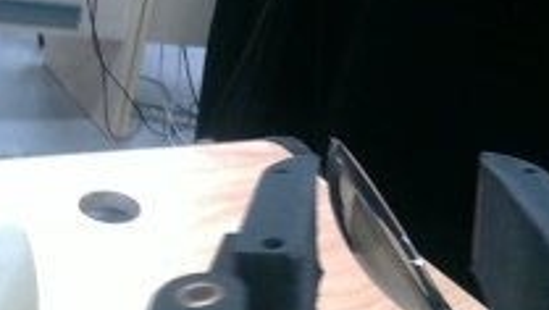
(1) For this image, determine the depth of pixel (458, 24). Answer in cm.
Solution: Depth: 125.9 centimeters.
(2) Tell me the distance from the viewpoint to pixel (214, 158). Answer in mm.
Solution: That's 615 millimeters.
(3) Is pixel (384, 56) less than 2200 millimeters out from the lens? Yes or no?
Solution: yes
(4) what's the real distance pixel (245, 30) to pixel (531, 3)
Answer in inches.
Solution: My estimate is 27.2 inches.
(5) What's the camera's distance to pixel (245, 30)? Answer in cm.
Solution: 146.7 centimeters from the camera.
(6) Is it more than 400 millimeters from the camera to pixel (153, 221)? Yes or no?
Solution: yes
